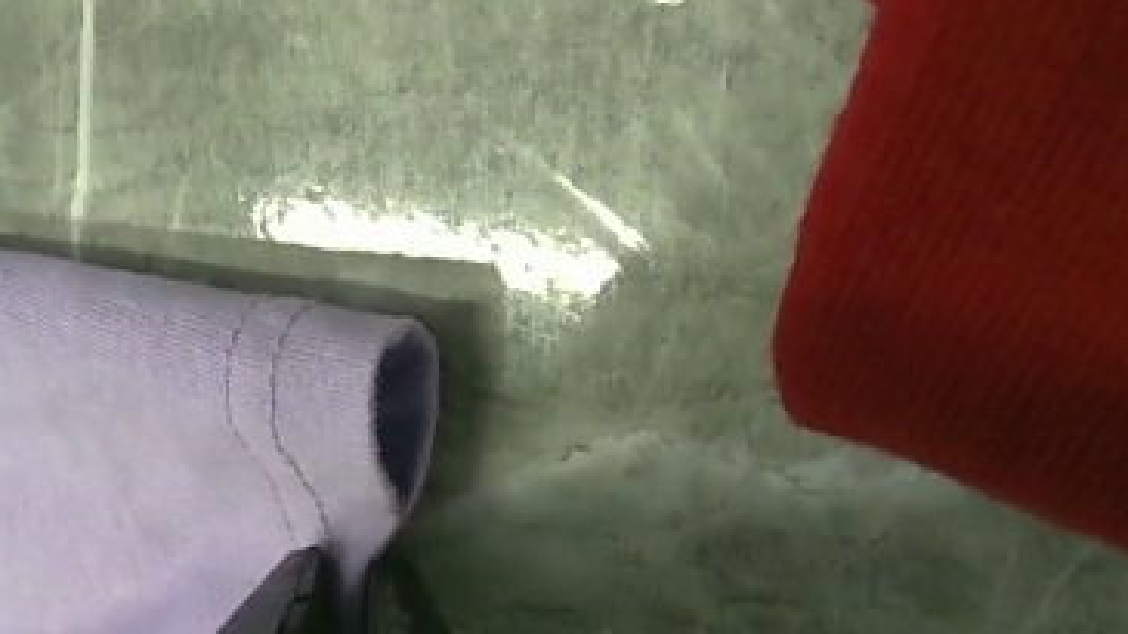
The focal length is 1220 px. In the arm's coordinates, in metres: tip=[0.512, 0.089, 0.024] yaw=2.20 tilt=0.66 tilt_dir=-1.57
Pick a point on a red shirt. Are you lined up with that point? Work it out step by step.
Red shirt: at (1107, 159)
Spot straight below the gripper: (345, 580)
Error right in the picture ≈ 0.069 m
Error up in the picture ≈ 0.073 m
Picture right, in the arm's axes = (cos(yaw), sin(yaw)) = (cos(2.20), sin(2.20)) = (-0.589, 0.808)
Picture up, in the arm's axes = (-sin(yaw), cos(yaw)) = (-0.808, -0.589)
Move = error right × picture right + error up × picture up = 0.069 × (-0.589, 0.808) + 0.073 × (-0.808, -0.589) = (-0.100, 0.013) m
New position = tip + move = (0.512, 0.089) + (-0.100, 0.013) = (0.412, 0.102) m
Length of the move = √((-0.100)² + 0.013²) = 0.101 m
Lined up (within 0.02 m)? 0.101 ≥ 0.02, so no
